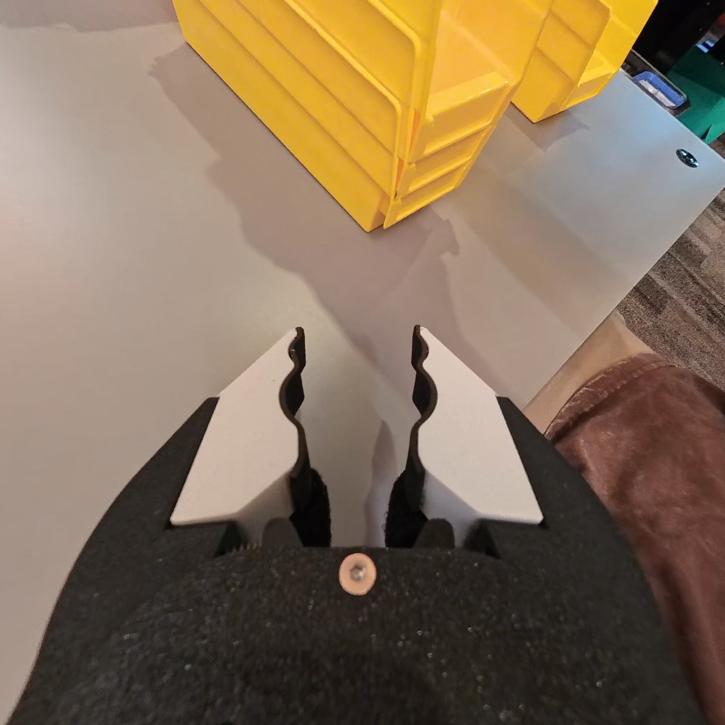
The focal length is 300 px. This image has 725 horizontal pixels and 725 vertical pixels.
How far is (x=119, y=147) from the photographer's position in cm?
23.4

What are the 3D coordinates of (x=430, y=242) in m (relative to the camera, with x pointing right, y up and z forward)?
(0.060, 0.106, 0.269)

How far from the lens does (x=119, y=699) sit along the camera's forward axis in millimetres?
38

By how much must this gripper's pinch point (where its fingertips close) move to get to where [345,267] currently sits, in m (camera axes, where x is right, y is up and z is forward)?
(-0.014, 0.060, 0.088)

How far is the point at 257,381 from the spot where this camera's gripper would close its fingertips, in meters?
0.067

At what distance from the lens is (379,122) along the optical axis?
0.586 feet

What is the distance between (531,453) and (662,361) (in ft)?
1.123

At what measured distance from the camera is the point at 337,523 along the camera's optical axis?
17.8 centimetres

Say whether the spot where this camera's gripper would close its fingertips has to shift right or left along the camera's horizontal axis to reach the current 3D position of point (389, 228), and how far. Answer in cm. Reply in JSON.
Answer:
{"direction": "right", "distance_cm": 2.3}

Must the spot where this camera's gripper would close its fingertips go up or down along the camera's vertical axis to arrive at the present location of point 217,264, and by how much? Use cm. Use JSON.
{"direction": "up", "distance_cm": 5.6}

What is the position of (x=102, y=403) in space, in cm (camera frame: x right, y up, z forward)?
(-14.8, -2.3, 17.3)

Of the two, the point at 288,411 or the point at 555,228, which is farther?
the point at 555,228

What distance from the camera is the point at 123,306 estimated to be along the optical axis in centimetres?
19.4

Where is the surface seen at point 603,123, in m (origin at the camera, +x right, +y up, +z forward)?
(0.321, 0.319, 0.406)

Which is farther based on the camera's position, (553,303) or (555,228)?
(555,228)

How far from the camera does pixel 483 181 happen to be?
31.3cm

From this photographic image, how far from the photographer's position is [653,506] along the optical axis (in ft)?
0.770

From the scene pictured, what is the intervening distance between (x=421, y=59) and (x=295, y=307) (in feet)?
0.487

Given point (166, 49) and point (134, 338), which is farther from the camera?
point (166, 49)

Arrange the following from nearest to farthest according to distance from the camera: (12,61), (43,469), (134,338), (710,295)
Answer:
1. (43,469)
2. (134,338)
3. (12,61)
4. (710,295)

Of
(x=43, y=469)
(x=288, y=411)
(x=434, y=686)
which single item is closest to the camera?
(x=434, y=686)

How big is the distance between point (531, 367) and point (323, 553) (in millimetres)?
242

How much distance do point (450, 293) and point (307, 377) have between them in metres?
0.138

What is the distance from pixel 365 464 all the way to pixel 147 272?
19.4cm

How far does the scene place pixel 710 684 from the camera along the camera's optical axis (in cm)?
17.9

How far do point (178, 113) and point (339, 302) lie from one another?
0.218 metres

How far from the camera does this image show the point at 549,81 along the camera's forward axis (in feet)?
1.098
